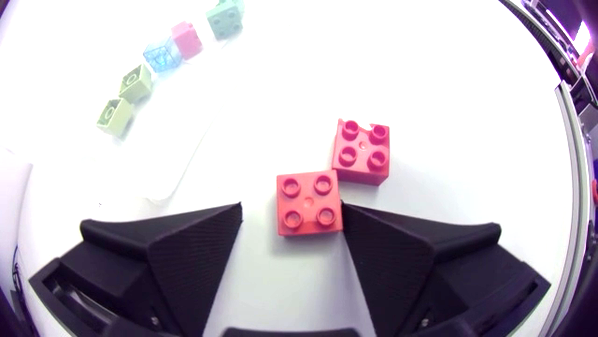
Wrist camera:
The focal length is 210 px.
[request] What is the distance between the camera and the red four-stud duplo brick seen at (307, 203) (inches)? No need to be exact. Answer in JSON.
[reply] {"answer_in": 4}
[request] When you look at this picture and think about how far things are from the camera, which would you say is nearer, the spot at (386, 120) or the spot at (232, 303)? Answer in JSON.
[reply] {"answer": "spot at (232, 303)"}
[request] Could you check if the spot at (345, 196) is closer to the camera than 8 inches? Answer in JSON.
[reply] {"answer": true}
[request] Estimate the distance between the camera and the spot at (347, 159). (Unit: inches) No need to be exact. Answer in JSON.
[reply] {"answer_in": 4}
